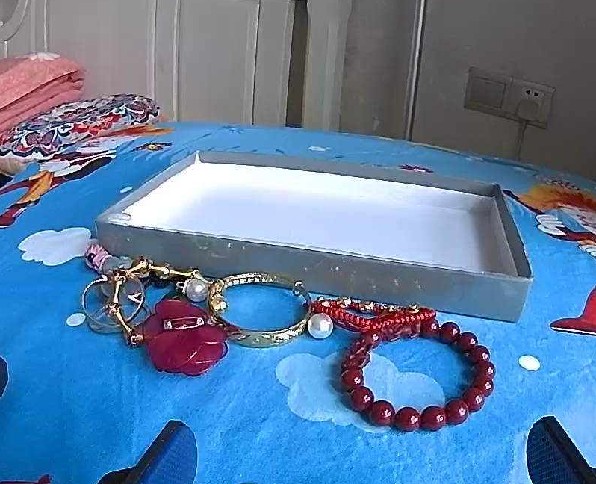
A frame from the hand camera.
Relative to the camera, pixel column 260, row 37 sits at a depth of nine hundred fifty-eight millimetres.
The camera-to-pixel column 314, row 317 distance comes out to two hundred forty-three millimetres.
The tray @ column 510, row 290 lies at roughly two hundred forty-six millimetres from the camera.
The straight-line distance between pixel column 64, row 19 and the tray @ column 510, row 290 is one thousand five hundred six millimetres.
